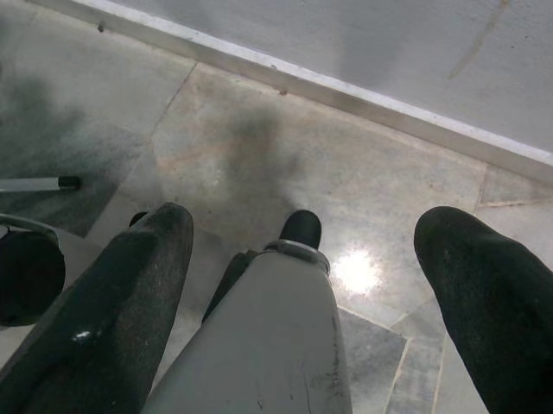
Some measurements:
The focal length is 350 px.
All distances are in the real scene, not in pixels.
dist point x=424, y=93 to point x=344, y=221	250 millimeters
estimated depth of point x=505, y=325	66 millimeters
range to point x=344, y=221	624 millimeters
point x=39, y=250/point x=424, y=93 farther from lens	Point x=424, y=93
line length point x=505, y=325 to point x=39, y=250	383 millimeters
